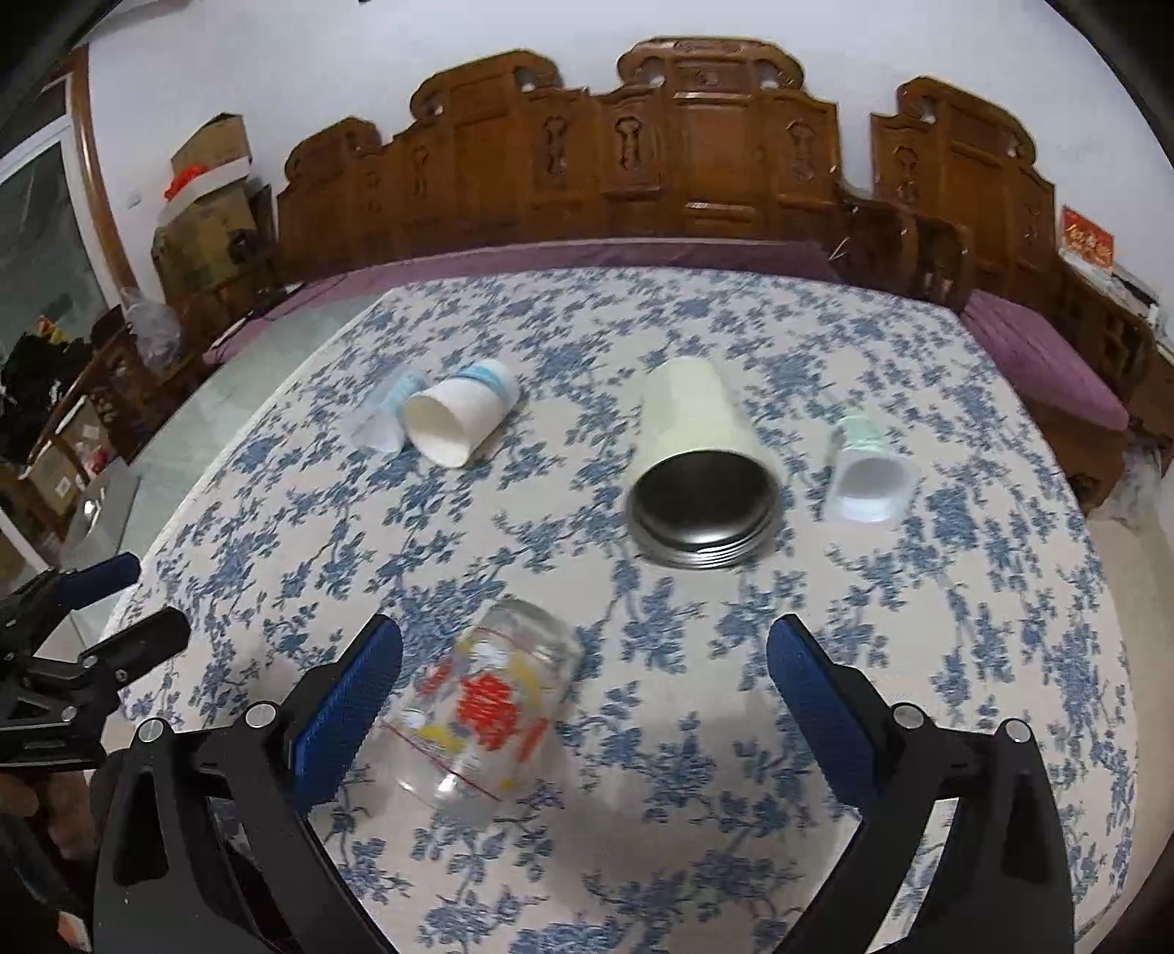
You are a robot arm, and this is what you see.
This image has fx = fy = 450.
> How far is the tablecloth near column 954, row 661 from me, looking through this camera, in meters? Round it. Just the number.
0.19
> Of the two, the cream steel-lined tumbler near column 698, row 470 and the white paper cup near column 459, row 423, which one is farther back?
white paper cup
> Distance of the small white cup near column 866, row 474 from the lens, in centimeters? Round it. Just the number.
25
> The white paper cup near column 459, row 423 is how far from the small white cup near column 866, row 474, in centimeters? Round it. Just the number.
29
